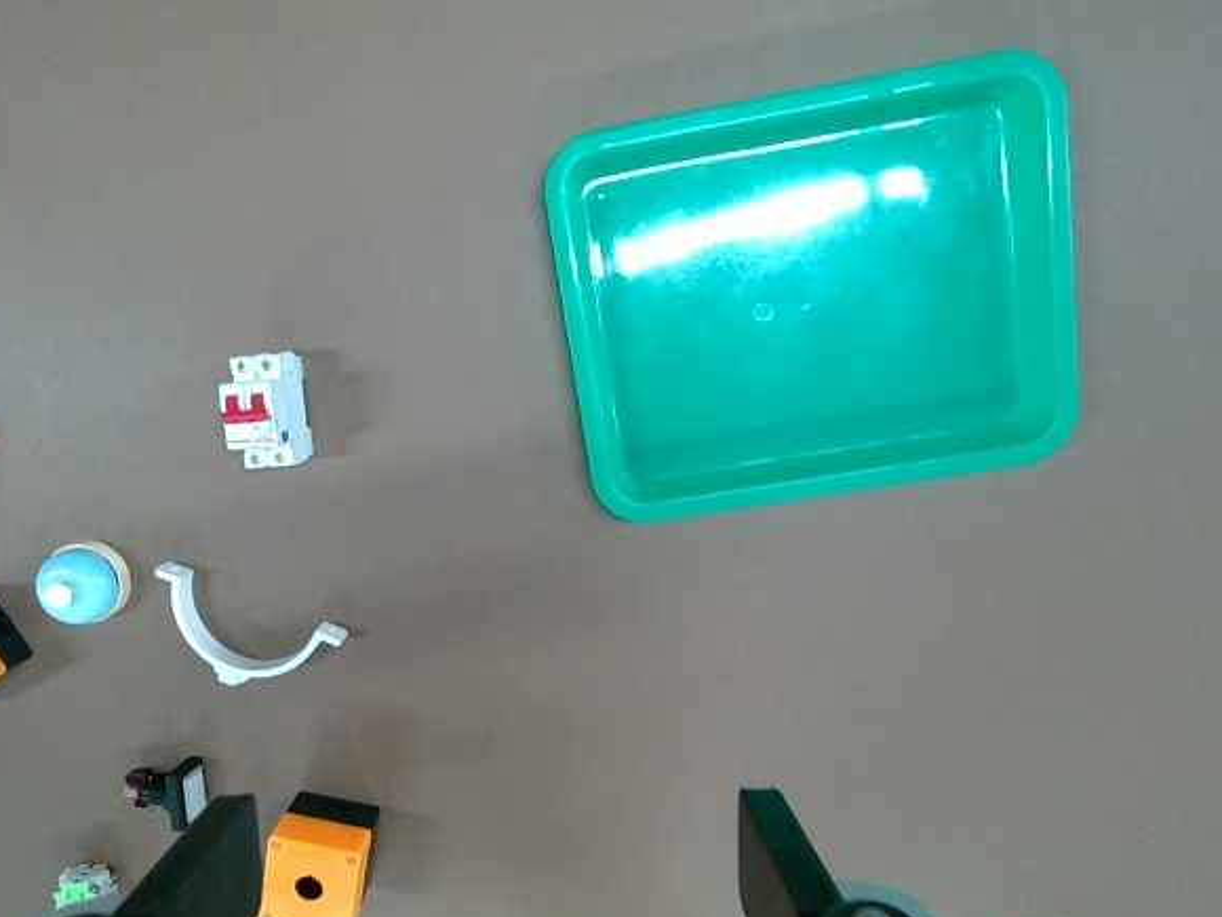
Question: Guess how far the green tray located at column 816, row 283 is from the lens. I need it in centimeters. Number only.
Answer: 56

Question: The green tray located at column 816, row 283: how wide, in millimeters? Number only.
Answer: 336

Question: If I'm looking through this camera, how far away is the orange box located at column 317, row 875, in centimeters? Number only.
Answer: 61

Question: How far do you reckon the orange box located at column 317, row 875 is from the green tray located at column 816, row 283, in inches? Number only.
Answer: 22

